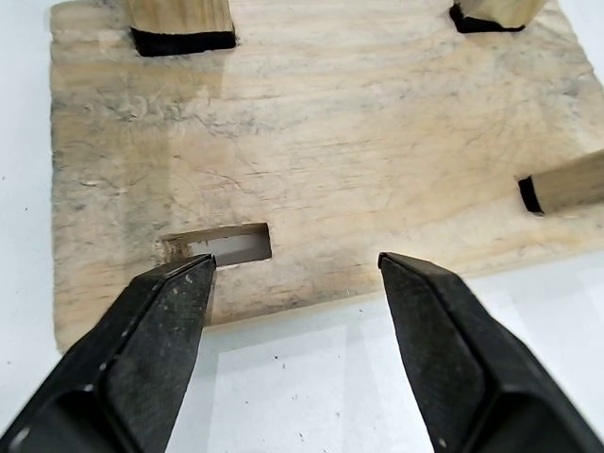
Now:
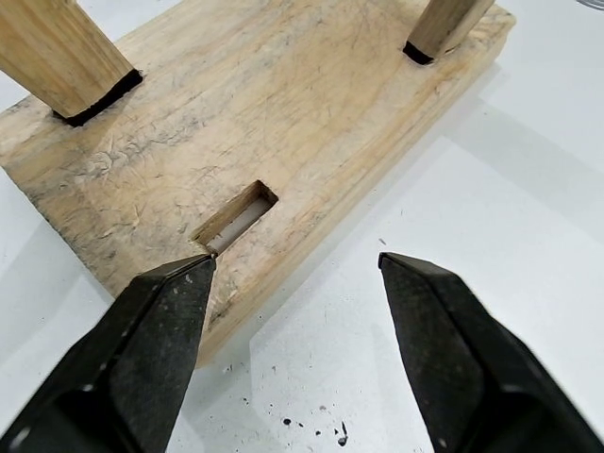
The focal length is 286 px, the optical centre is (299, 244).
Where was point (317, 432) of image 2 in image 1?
out of view
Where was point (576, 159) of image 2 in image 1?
out of view
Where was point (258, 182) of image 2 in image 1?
moved
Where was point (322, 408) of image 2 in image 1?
out of view
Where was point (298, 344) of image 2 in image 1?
[370, 403]
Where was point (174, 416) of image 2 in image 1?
on the gripper
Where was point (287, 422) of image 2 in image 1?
out of view
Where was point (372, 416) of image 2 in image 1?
out of view
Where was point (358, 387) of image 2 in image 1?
out of view
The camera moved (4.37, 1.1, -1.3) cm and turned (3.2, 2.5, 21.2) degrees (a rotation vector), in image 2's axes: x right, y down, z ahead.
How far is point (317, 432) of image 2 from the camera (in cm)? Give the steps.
Match in image 1: out of view, so can't triangulate
Estimated depth ≈ 10.9 cm
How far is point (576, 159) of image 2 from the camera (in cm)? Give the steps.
Match in image 1: out of view, so can't triangulate
Estimated depth ≈ 15.5 cm
